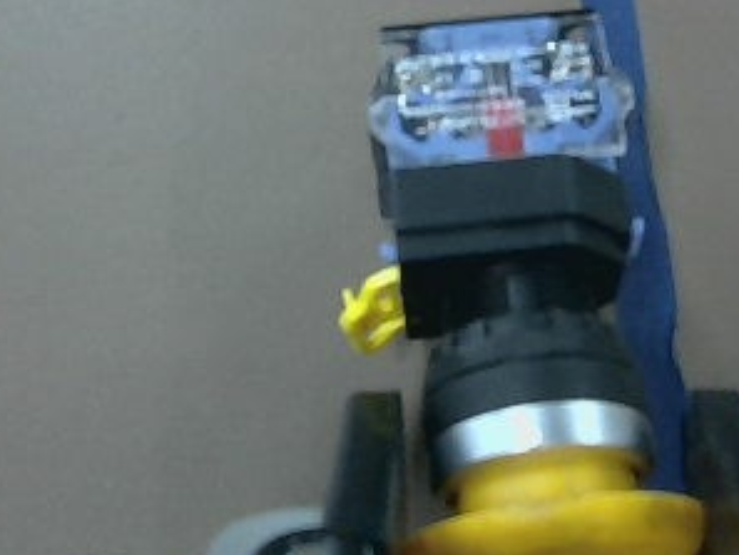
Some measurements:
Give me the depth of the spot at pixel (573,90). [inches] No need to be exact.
Approximately 6 in.
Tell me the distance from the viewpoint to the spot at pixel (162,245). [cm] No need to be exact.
19 cm, roughly.
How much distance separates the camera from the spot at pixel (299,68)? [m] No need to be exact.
Looks like 0.20 m.
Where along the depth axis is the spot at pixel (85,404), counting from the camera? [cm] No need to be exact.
The camera is 18 cm from the spot at pixel (85,404).
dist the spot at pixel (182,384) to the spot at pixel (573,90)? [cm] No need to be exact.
About 7 cm apart.
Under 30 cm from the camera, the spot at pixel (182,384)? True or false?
true
